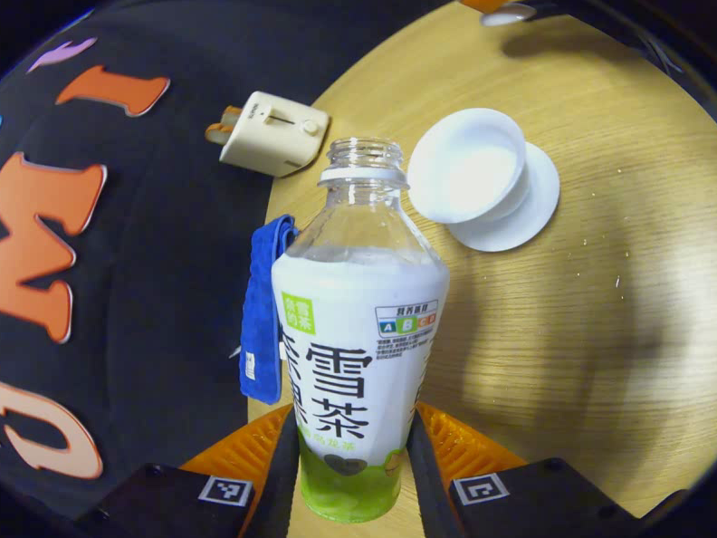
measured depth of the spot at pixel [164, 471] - 5.4 centimeters
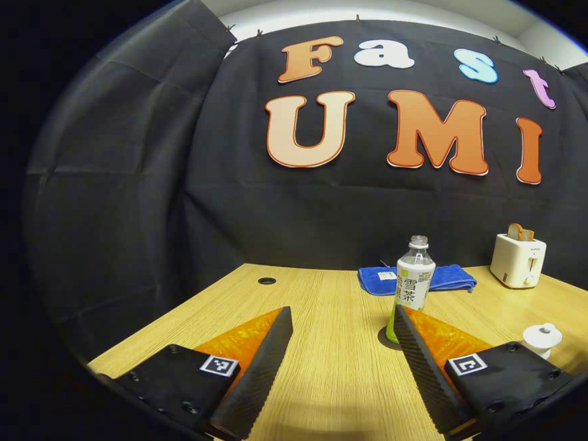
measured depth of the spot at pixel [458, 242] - 58.9 centimeters
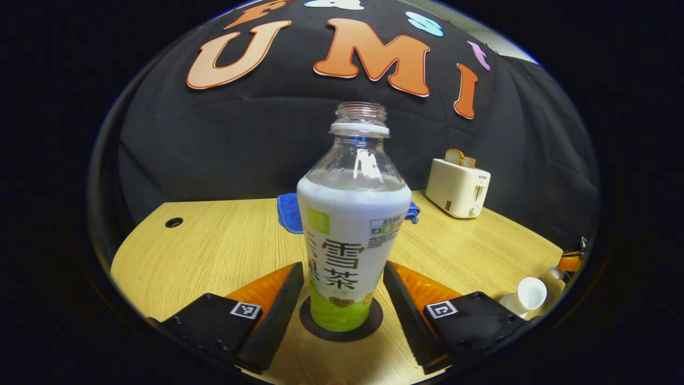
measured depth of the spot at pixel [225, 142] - 36.5 centimeters
